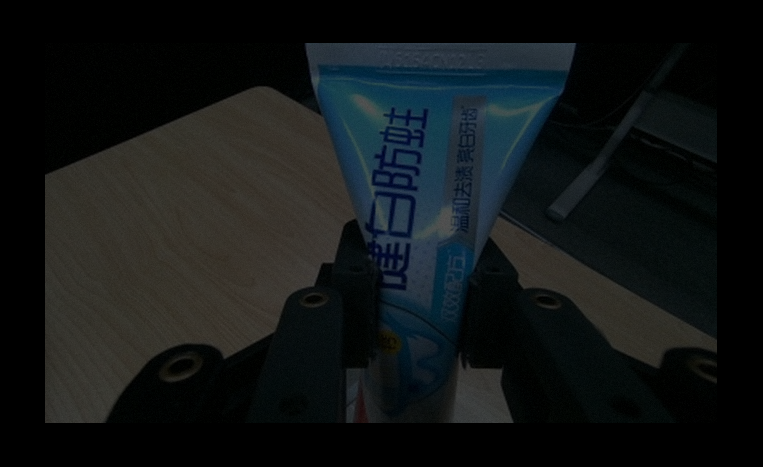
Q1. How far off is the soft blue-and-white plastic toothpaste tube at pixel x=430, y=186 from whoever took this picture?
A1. roughly 8 centimetres

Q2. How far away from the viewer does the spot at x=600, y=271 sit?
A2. roughly 116 centimetres

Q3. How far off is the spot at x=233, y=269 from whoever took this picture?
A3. roughly 33 centimetres

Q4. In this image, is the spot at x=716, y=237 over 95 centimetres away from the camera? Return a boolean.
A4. true

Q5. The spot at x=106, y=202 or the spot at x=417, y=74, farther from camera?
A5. the spot at x=106, y=202

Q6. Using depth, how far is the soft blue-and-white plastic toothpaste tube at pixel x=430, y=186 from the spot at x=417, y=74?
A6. roughly 3 centimetres

